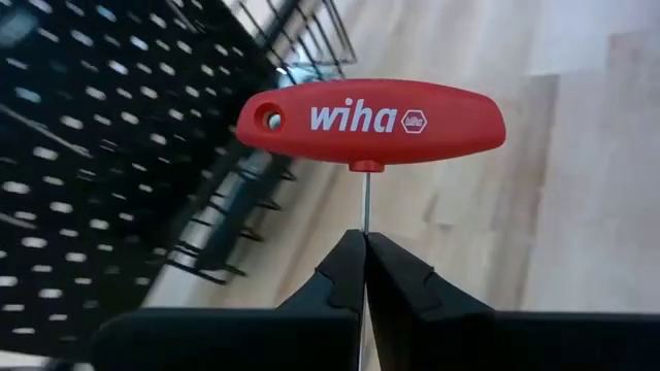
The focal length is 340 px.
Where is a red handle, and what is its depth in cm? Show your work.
Position in the image: (369, 124)
Endpoints: (238, 125), (503, 125)
Size in pixels = 503 − 238 = 265 px
Actual size ≈ 7.7 cm
Depth = focal length × actual size ÷ size in pixels = 340 × 7.7 ÷ 265 = 9.9 cm
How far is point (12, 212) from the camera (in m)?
0.204
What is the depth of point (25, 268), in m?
0.211
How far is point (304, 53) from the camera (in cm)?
40.7
